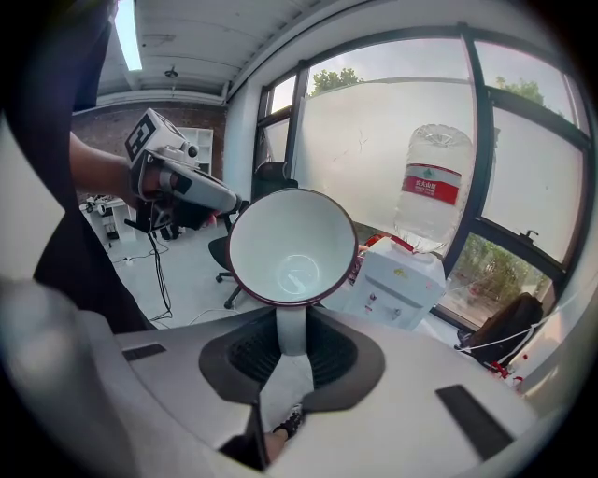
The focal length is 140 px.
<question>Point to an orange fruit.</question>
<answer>no orange fruit in this image</answer>
<question>Is the cup at a shallower depth than pixel 387,199?</question>
<answer>yes</answer>
